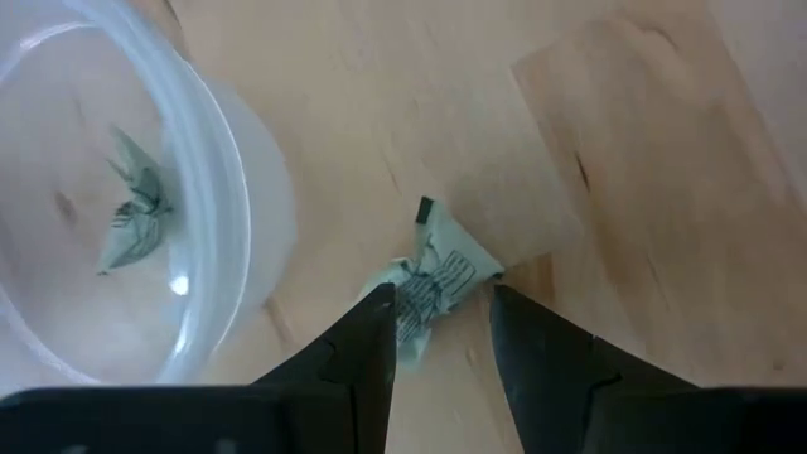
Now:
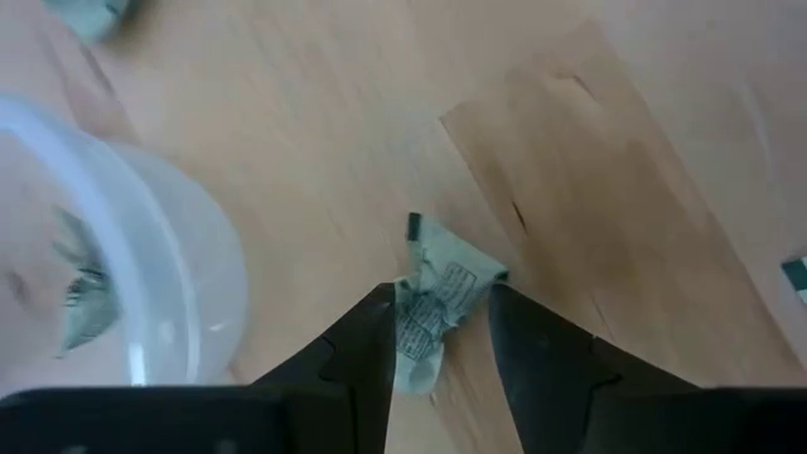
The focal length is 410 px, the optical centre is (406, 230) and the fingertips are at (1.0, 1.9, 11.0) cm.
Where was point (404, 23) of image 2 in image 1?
out of view
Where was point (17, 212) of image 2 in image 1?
[71, 130]
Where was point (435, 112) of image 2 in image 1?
[508, 60]
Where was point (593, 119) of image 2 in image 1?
[674, 75]
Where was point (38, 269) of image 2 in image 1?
[86, 189]
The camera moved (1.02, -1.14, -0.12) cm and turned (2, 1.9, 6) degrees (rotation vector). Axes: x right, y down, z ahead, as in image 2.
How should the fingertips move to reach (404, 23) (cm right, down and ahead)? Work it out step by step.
Same point in image 1: out of view, so can't triangulate
Depth by eye ~ 10.7 cm
Right of the camera = (x - centre x) * depth / focal length = (404 - 406) * 10.7 / 410 = -0.1 cm
Down from the camera = (y - centre y) * depth / focal length = (23 - 230) * 10.7 / 410 = -5.4 cm
Offset = (right, down, depth) - fingertips = (-0.1, -5.4, 10.7) - (1.0, 1.9, 11.0) = (-1.1, -7.3, -0.3) cm
Between the fingers? no
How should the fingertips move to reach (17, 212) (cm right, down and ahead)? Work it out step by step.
Same point in image 1: (71, 130)
Lens distortion: small
Without the rotation = (71, 130) rotated by (-2, -1.9, -6) degrees = (42, 179)
Disparity in y = 179 - 212 = -33 px
Pixels from centre = 179 - 230 = -51 px
Depth = (focal length * move down - pixels from centre * move ahead) / disparity = (410 * (-1.14) - (-51) * (-0.12)) / (-33) = (-467.4 - 6.12) / (-33) = -473.52 / (-33) = 14.3 cm
Right of the camera ~ -13.8 cm
Down from the camera ~ -0.6 cm
Offset = (right, down, depth) - fingertips = (-13.8, -0.6, 14.3) - (1.0, 1.9, 11.0) = (-14.8, -2.5, 3.3) cm
Between the fingers? no
